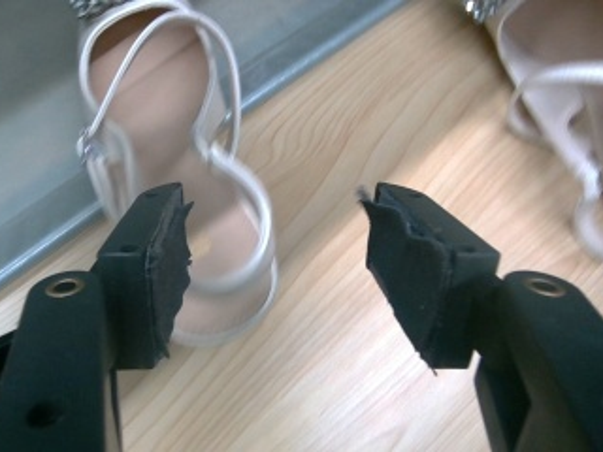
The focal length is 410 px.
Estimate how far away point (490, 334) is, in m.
0.078
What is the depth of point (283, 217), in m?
0.229
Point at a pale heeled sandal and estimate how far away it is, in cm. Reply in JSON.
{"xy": [162, 117], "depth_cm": 24.1}
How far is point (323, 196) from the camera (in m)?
0.233
